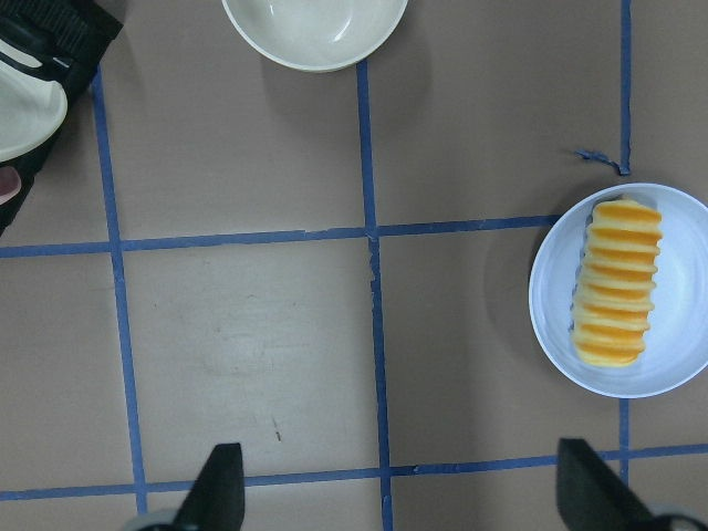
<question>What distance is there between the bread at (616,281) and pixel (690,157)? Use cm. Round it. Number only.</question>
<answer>15</answer>
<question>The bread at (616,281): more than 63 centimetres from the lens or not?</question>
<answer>No</answer>
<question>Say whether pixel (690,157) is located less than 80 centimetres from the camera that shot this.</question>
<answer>Yes</answer>
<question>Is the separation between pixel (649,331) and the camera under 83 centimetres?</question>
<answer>Yes</answer>
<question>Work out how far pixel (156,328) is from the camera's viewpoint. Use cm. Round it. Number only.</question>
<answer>49</answer>
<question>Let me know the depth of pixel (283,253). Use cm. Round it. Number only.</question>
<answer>48</answer>
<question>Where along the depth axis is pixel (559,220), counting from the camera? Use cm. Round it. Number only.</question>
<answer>46</answer>
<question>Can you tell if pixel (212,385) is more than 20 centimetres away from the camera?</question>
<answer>Yes</answer>
